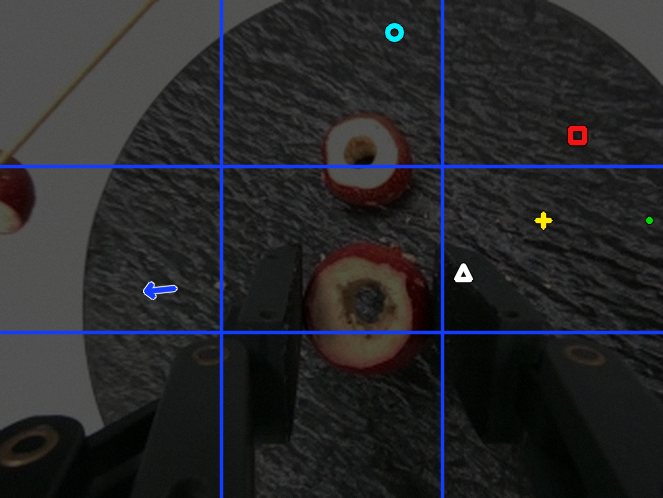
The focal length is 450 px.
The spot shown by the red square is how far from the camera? Somewhere near 13.8 cm.
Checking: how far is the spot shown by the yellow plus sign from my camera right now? It's about 14.0 cm away.
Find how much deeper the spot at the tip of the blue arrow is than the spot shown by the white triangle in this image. Around 8.5 cm deeper.
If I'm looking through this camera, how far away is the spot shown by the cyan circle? 15.9 cm, roughly.
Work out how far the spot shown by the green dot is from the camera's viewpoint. The spot shown by the green dot sits about 12.6 cm away.
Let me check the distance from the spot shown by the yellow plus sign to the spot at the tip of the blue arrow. Somewhere around 14.3 cm.
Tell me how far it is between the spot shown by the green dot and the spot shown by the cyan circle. Around 10.2 cm, point to point.
